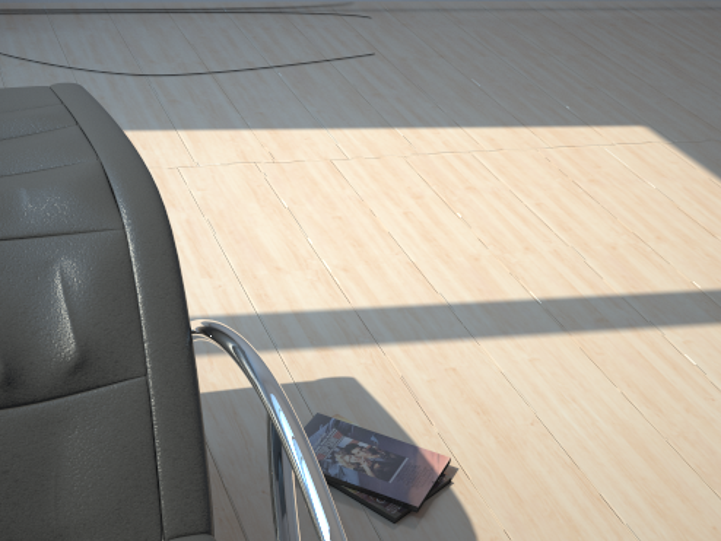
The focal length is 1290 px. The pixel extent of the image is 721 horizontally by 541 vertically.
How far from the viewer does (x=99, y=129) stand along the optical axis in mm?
2353

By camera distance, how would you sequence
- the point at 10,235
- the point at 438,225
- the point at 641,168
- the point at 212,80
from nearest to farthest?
the point at 10,235
the point at 438,225
the point at 641,168
the point at 212,80

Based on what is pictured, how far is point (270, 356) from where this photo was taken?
10.1 feet

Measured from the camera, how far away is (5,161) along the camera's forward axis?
2249mm

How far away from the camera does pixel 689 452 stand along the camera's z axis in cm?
290

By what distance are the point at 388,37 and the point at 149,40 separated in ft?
3.33

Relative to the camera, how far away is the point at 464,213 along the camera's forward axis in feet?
12.8

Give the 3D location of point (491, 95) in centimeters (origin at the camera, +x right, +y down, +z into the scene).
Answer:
(50, -66, 487)

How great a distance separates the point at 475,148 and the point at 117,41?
1.55 m

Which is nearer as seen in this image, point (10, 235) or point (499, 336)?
point (10, 235)

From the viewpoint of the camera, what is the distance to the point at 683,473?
2826mm

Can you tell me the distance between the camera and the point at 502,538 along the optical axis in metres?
2.57

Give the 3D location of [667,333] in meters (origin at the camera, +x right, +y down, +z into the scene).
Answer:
(0.80, 0.16, 3.37)

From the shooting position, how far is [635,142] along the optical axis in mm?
4581

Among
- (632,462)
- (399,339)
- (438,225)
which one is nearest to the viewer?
(632,462)

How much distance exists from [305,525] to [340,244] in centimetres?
122

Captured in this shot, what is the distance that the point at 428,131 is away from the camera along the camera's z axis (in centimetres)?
447

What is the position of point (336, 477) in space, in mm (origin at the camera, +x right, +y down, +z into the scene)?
(-48, 414, 2647)

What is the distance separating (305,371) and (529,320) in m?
0.65

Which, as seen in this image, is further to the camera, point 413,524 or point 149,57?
point 149,57

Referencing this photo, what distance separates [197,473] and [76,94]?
92 centimetres

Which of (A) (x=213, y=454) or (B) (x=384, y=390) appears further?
(B) (x=384, y=390)

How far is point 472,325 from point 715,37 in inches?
125
